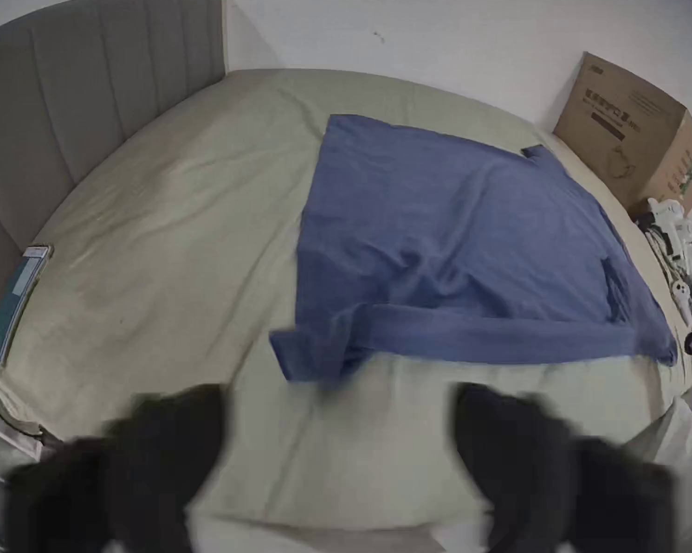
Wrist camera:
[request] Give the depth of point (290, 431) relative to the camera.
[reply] 14.2 cm
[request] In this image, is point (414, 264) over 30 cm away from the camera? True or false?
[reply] false
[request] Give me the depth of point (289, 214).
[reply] 26.1 cm
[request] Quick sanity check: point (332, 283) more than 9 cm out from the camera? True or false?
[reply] true
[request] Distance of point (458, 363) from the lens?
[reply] 18.7 cm
